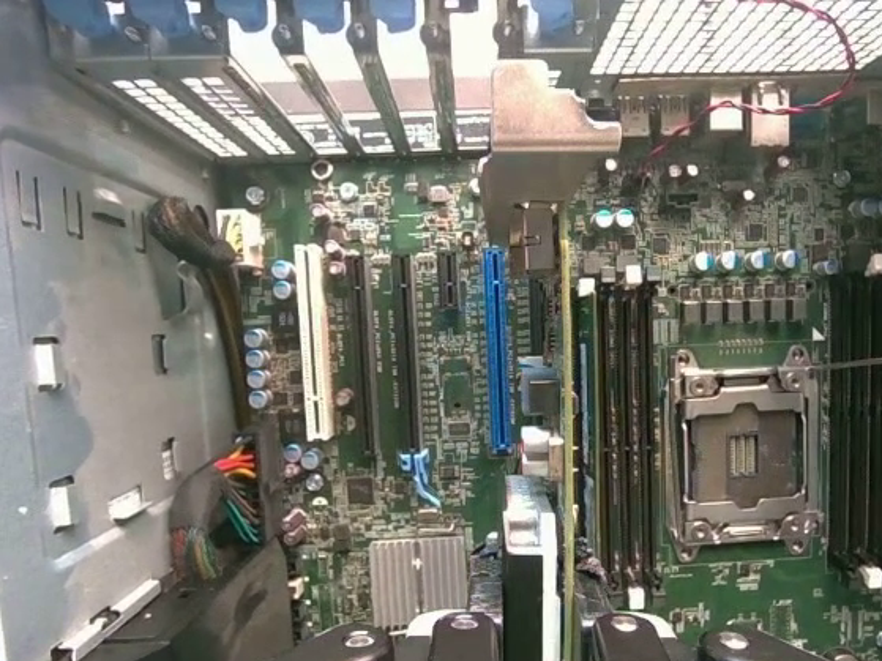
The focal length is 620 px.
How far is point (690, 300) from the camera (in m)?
0.289
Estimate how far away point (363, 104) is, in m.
0.214
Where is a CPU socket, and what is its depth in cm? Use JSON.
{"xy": [737, 437], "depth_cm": 29.5}
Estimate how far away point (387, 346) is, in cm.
28.4
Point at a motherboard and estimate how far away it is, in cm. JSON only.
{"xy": [737, 268], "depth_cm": 28.9}
